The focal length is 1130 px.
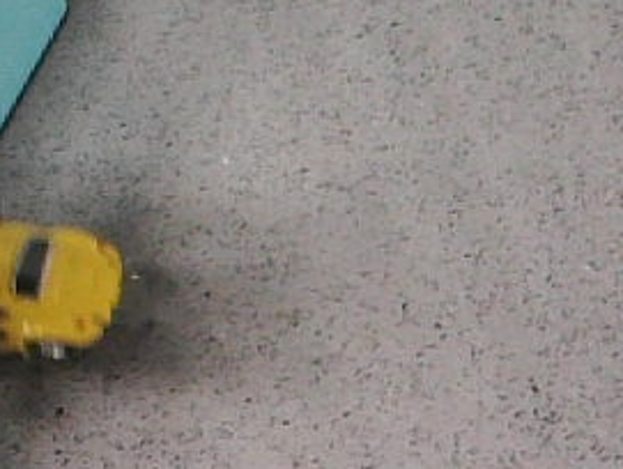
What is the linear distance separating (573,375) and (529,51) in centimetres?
15.1

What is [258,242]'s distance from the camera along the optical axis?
0.449 meters

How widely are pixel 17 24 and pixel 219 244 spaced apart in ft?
0.554

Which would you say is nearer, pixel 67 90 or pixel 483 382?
pixel 483 382

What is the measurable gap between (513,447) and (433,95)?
0.164m

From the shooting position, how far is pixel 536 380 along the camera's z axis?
36.9 centimetres

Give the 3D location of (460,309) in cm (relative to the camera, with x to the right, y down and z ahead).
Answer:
(5.3, 2.6, 39.6)

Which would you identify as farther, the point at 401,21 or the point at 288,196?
the point at 401,21

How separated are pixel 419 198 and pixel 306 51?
0.352 ft

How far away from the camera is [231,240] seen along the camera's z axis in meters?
0.454

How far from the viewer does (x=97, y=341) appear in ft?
1.467

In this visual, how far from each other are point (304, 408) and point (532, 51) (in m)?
0.174

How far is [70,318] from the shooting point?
15.92 inches

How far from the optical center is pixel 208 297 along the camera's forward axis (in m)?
0.440

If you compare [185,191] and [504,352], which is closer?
[504,352]

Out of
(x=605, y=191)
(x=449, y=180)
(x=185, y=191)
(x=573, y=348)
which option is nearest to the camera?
(x=573, y=348)

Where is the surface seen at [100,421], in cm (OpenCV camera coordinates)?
(-7.9, 7.0, 42.2)

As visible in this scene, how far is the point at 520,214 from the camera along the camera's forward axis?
41.2 cm

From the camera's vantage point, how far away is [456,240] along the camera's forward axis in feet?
1.362

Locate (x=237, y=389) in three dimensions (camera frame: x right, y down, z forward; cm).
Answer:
(-2.7, 5.6, 40.9)

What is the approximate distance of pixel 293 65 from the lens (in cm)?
50.4

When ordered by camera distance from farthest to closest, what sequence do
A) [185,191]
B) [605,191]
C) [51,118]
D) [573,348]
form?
[51,118] → [185,191] → [605,191] → [573,348]

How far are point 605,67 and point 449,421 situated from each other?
0.158 m
